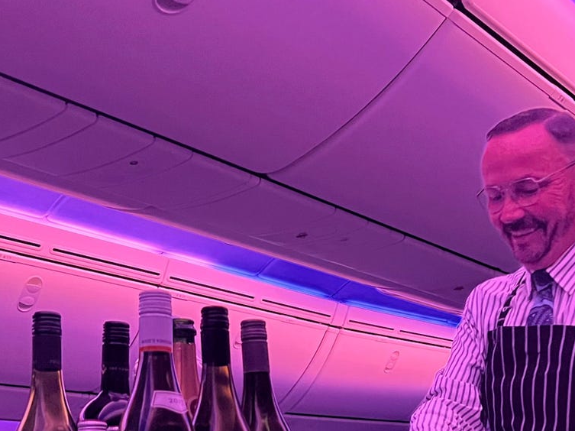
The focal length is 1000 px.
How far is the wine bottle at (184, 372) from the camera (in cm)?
152.9
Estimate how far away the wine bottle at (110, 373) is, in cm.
142.1
